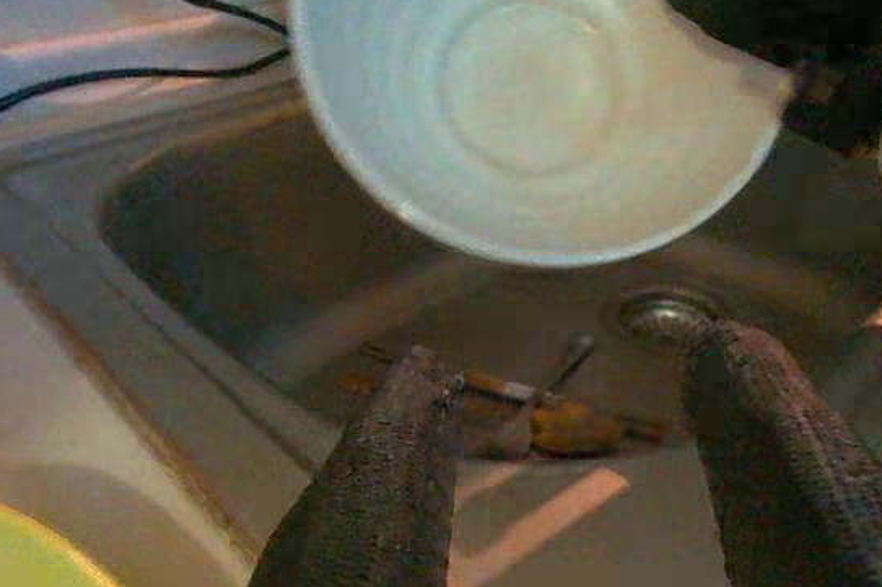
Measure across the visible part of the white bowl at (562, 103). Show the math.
Physical size ≈ 15.9 cm
Endpoints: (311, 103), (785, 103)
Size in the image = 785 - 311 = 474 px
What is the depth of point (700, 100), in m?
0.249
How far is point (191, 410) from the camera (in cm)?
19.4
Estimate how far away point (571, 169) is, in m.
0.259
